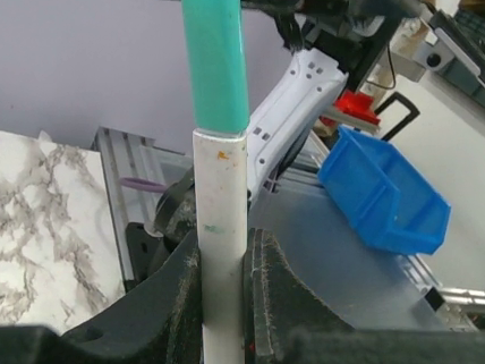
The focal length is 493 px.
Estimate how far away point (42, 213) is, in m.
0.544
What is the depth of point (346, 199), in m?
0.892
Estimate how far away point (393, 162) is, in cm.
98.1
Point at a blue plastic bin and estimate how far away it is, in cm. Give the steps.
Position in the image: (384, 192)
Edges: (332, 148), (435, 251)
Size in pixels = √((435 − 332)² + (251 − 148)²) = 146 px
Physical size ≈ 26.0 cm
Distance = focal length × physical size ÷ size in pixels = 493 × 26.0 ÷ 146 = 87.8 cm
